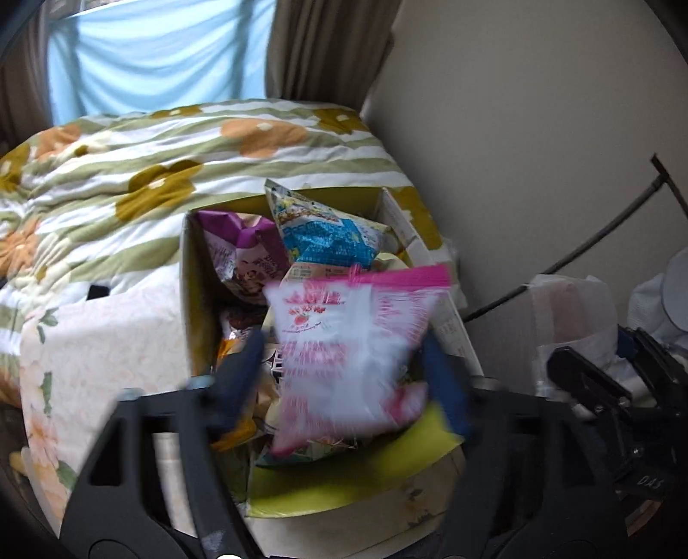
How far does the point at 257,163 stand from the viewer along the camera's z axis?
0.742m

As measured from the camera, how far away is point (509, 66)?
0.463 metres

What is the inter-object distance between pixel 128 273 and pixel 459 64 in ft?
3.644

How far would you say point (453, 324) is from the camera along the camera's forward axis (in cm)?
24.2

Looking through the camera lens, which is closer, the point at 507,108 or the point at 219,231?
the point at 219,231

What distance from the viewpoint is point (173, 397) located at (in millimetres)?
64

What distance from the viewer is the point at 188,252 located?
0.236 metres

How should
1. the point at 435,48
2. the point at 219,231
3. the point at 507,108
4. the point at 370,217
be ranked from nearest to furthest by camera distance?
the point at 219,231 → the point at 370,217 → the point at 507,108 → the point at 435,48

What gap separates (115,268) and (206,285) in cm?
42.7

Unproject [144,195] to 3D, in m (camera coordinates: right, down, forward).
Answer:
(-0.548, -0.195, 0.560)

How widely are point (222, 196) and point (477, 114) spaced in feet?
2.523

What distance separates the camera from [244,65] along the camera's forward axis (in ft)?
3.007

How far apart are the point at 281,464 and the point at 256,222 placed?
9.18 inches

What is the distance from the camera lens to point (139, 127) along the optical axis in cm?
68.1

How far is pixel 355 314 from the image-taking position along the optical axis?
0.105 meters

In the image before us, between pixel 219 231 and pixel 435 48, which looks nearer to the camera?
pixel 219 231

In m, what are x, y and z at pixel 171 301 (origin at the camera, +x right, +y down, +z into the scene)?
(-0.236, 0.048, 0.309)

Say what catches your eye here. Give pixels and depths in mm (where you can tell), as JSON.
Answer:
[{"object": "wall", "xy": [538, 151], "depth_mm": 479}, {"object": "pale flowered cloth", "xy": [99, 344]}, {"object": "floral quilt", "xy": [129, 172], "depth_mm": 572}, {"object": "blue bag", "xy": [331, 237], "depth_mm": 184}, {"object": "open cardboard snack box", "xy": [189, 301], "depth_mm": 211}, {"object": "purple bag", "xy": [241, 254], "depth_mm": 225}]
